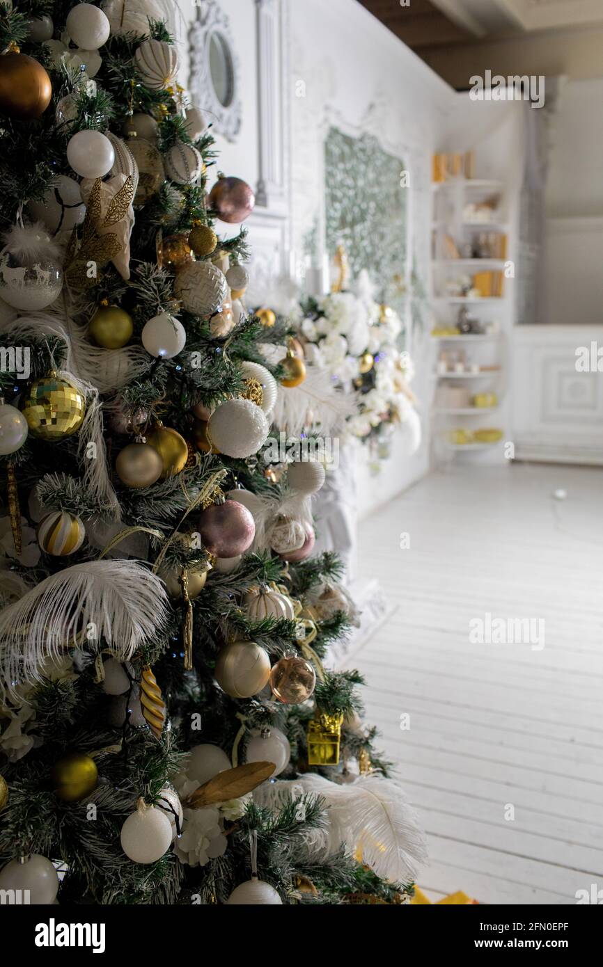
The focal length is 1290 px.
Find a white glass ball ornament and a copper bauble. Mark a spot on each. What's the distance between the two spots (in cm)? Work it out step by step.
White glass ball ornament: pixel (146, 833), depth ~ 161.8 cm
Copper bauble: pixel (242, 669), depth ~ 178.6 cm
Difference in the image plane ~ 21.3 cm
Depth difference = 178.6 - 161.8 = 16.8 cm
Total distance = sqrt(difference in the image plane**2 + depth difference**2) = sqrt(21.3**2 + 16.8**2) = 27.1 cm
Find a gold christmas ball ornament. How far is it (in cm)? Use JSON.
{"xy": [53, 408], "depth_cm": 164.8}
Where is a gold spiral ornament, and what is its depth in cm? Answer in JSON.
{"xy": [152, 703], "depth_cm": 171.8}
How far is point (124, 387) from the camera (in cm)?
176.1
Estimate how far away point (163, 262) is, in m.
1.830
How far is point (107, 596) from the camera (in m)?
1.575
